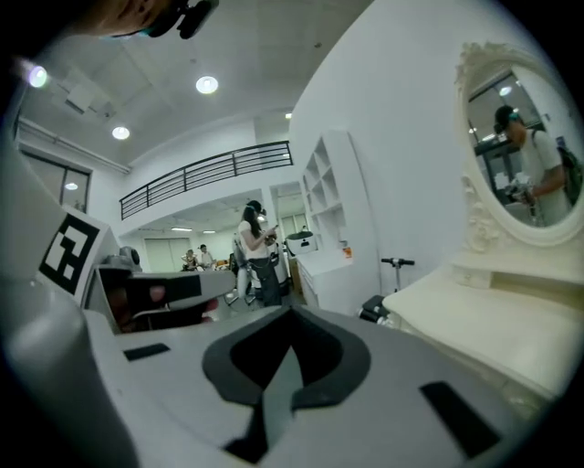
The z-distance from the camera to pixel (254, 172) is 10.7 feet.
From the viewpoint, pixel (293, 228) is farther than pixel (296, 128) by approximately 10.1 feet.
Looking at pixel (290, 203) and pixel (190, 171), the camera sits closer to pixel (190, 171).
Pixel (190, 141) has a depth from the camera of 10.4 feet.
Pixel (190, 141) lies at a distance from pixel (200, 201) of about 7.2 feet.
From the viewpoint of this photo, pixel (200, 201) is 10.2 feet away.
